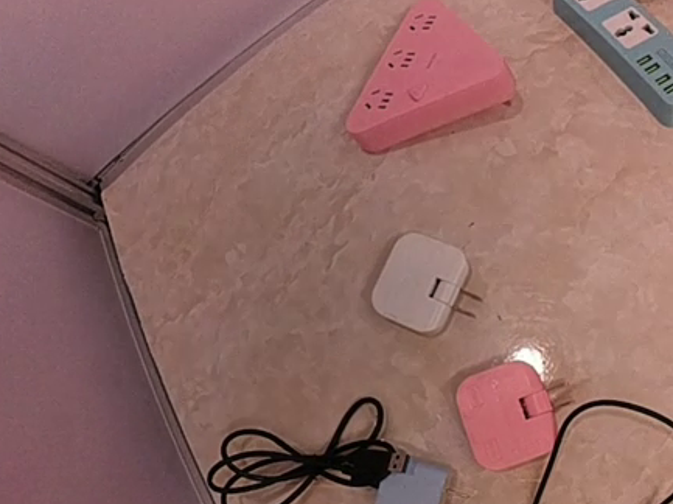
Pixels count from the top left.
Query: Down or up in the picture: which way must the white charger seen at (425, 273) go to end up at the pink power strip seen at (439, 73)?
A) down B) up
Result: B) up
Query: If the robot picked up the pink power strip seen at (439, 73) and carried it over to the pink charger seen at (504, 400), would it move up or down in the image?
A) down B) up
Result: A) down
Query: With the gripper camera view in mind, would the pink charger seen at (504, 400) be wider than 100 millimeters?
A) No B) Yes
Result: A) No
Query: Which way should someone move the pink charger seen at (504, 400) so it appears centred left-to-right in the photo, with the camera unchanged?
A) right B) left
Result: B) left
Query: Tell me: right or left, which way does the pink power strip seen at (439, 73) have to move to be centred across the width of the photo?
A) left B) right
Result: A) left
